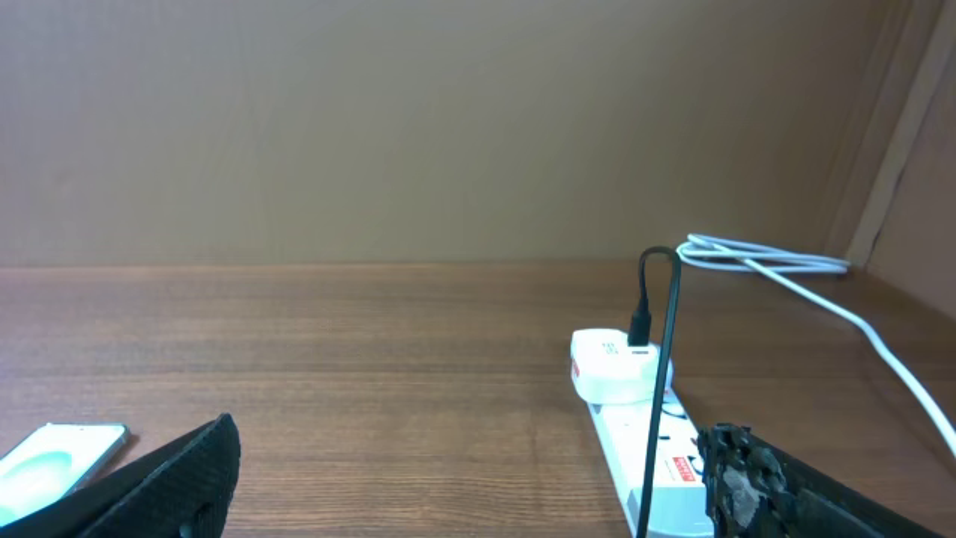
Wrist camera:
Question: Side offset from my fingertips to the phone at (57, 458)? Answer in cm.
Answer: 28.1 cm to the left

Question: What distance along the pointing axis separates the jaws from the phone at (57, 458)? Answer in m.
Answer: ~0.167 m

